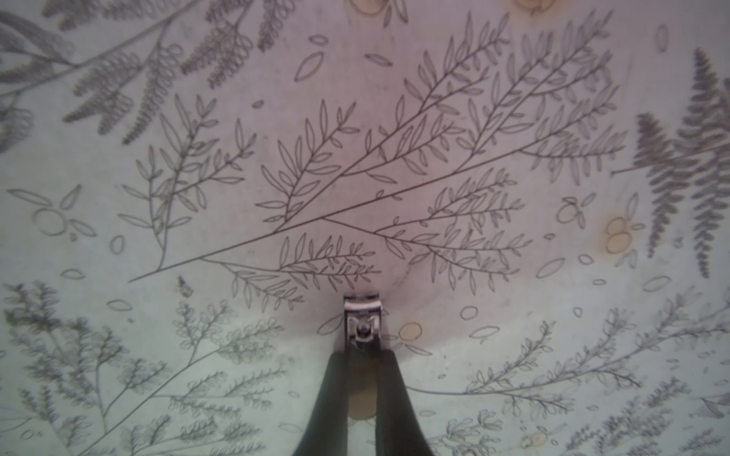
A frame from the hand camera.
closest to cam between pixel <220, 78> and the small clipper at <362, 323>? pixel <220, 78>
How distant is the small clipper at <362, 323> from pixel <220, 78>? 8.2cm
Let me check the distance from pixel <348, 148> to pixel <591, 376>. 13.7cm
